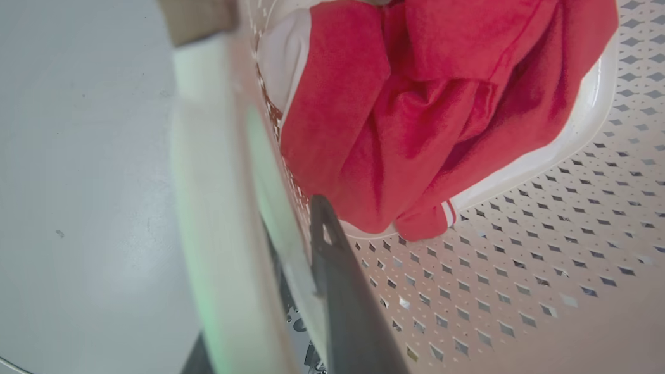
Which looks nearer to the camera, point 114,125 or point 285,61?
point 285,61

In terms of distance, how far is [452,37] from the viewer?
15.4cm

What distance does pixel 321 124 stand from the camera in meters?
0.175

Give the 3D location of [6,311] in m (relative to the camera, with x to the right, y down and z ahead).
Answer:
(-0.466, 0.179, 0.383)

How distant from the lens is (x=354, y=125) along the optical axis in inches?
6.92

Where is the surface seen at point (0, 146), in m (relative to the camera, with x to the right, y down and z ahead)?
(-0.437, -0.054, 0.355)

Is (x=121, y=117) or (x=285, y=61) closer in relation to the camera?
(x=285, y=61)

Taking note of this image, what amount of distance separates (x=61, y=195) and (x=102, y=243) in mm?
86

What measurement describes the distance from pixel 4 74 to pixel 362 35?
46.4cm

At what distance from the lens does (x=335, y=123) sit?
17.5cm

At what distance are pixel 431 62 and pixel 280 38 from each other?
0.270 ft

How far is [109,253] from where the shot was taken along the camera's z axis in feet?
1.382

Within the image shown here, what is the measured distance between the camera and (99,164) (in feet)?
1.285

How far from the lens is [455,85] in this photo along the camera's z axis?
0.168 metres

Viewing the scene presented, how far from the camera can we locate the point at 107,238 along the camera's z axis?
41.7cm

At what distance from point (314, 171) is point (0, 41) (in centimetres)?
46.1
